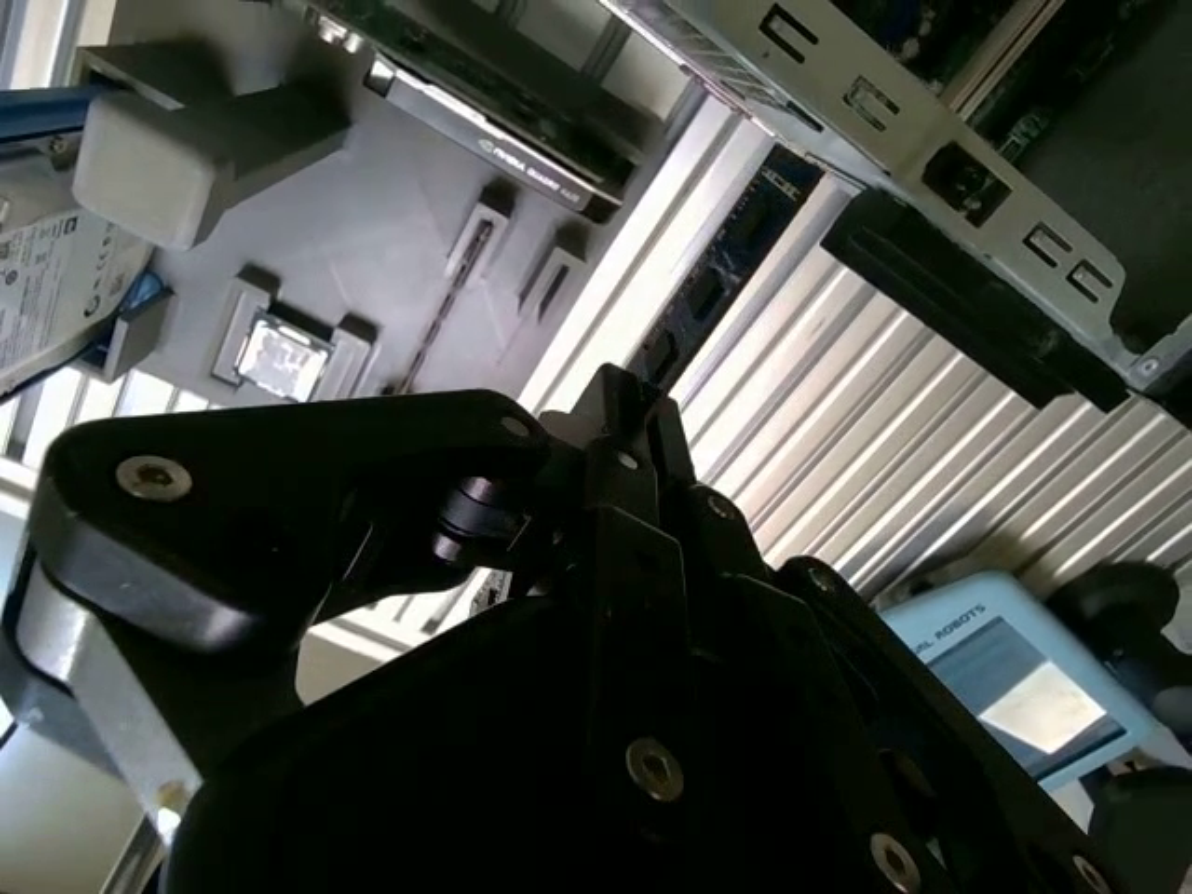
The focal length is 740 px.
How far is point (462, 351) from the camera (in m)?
0.347
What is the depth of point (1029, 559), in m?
0.429
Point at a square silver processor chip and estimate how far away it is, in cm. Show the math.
Location: (284, 362)
Edge pixels: (244, 341), (319, 378)
Apparent size = √((319 − 244)² + (378 − 341)²) = 84 px
True size ≈ 3.6 cm
Distance = focal length × true size ÷ apparent size = 740 × 3.6 ÷ 84 = 31.7 cm
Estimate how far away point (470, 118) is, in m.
0.231
